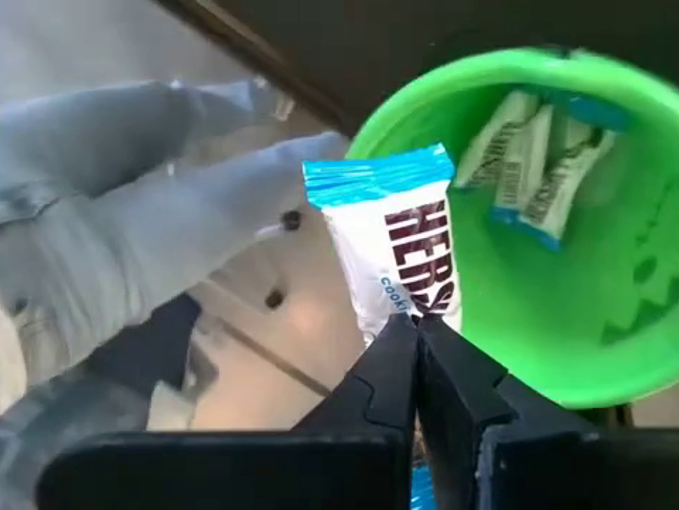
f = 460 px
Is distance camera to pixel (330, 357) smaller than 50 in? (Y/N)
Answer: N.
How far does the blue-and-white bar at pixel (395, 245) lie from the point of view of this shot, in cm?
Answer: 10.5 cm.
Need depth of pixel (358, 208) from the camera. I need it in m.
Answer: 0.100 m.
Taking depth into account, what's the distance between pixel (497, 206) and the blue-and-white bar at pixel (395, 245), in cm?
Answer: 19.2 cm.
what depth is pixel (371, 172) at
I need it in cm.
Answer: 10.2 cm.
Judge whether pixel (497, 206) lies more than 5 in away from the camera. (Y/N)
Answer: Y.
